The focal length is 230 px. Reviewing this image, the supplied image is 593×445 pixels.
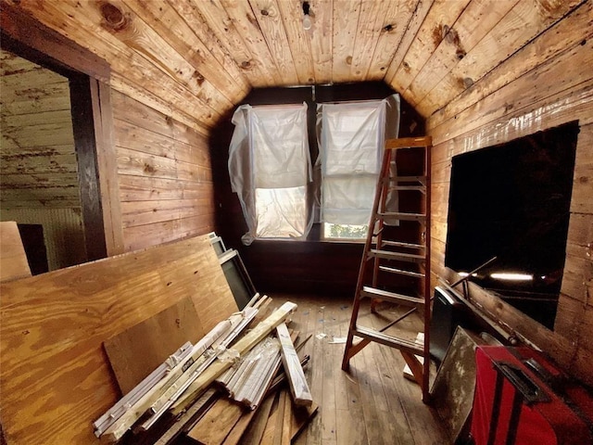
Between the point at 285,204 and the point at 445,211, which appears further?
the point at 285,204

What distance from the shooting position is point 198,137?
2672 millimetres

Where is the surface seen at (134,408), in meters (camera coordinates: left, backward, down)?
(0.76, -1.09, 0.88)

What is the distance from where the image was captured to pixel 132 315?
1357 mm

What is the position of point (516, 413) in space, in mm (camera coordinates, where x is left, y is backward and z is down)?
(-761, -802, 661)

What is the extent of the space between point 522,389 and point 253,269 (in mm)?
2698

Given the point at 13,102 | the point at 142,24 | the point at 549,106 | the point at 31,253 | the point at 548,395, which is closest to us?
the point at 548,395

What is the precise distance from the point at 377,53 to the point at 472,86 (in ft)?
2.71

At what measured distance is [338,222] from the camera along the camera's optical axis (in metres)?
2.78

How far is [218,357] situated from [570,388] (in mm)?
1659

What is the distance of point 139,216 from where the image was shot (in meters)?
1.81

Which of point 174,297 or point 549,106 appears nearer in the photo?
point 549,106

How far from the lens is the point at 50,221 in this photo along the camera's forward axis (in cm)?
236

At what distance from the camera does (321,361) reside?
1.80 meters

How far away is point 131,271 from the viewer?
4.82ft

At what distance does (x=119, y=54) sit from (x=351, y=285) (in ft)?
9.85

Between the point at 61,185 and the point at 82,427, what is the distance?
2123mm

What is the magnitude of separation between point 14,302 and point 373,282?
2281mm

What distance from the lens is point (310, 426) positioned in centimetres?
129

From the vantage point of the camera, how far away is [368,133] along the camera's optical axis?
2627 millimetres

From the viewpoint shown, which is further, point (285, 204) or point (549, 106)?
point (285, 204)

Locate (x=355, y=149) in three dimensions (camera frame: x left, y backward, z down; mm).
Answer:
(-677, -2670, -837)

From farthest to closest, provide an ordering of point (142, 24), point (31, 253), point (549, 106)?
1. point (31, 253)
2. point (142, 24)
3. point (549, 106)
